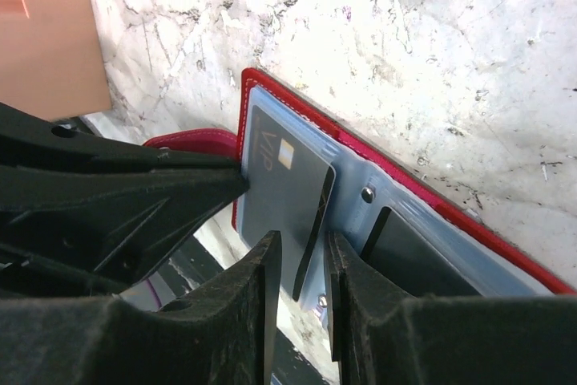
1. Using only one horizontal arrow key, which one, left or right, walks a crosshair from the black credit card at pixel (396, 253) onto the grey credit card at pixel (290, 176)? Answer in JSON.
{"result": "left"}
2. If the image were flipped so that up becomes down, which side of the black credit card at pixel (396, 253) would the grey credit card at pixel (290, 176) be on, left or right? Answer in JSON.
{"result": "left"}
